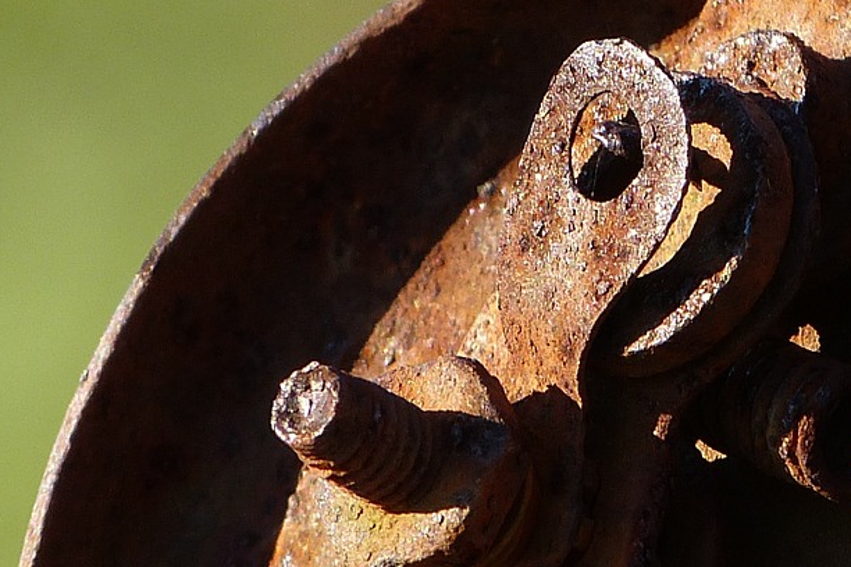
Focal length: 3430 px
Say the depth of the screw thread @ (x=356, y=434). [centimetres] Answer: 37.0 cm
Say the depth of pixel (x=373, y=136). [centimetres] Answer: 44.8 cm
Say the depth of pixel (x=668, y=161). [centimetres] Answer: 37.1 cm
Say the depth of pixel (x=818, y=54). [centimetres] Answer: 38.6 cm
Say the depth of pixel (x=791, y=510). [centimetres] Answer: 39.0 cm
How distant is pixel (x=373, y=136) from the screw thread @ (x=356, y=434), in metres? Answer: 0.087 m
